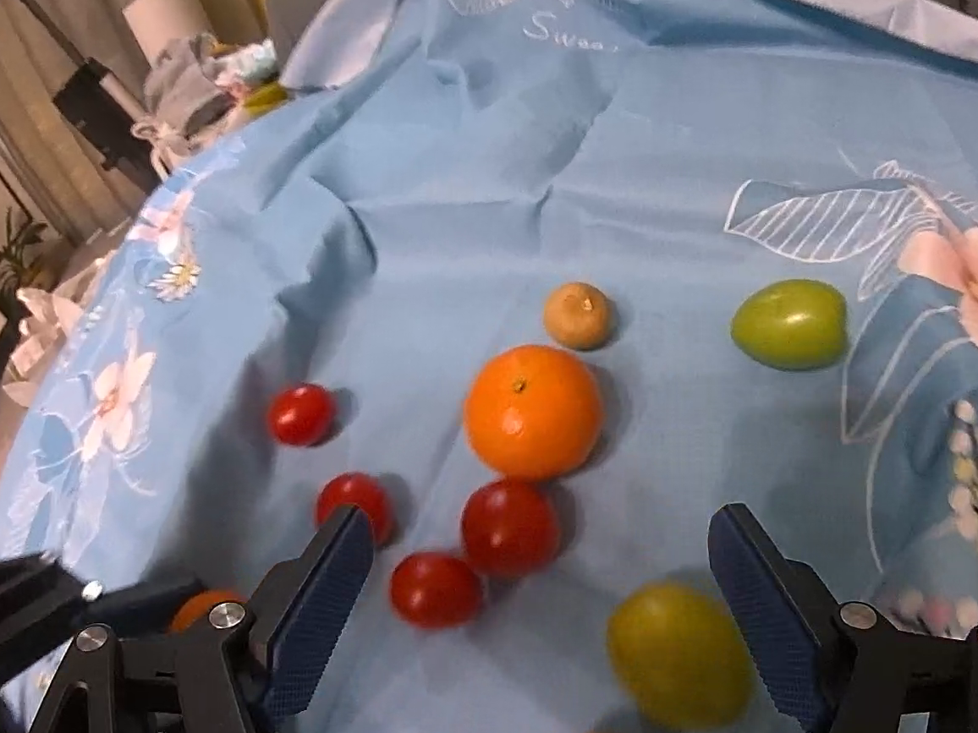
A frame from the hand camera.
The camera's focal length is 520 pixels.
<question>If the yellow-green fruit @ (x=678, y=654) slid sideways at a constant speed, which way, right or left, would get it out of the photo later?</question>
<answer>left</answer>
<question>In the camera's view, which way would the tomatoes @ (x=511, y=528) need to slide to line up with the yellow-green fruit @ (x=678, y=654): left or right?</question>
<answer>right</answer>
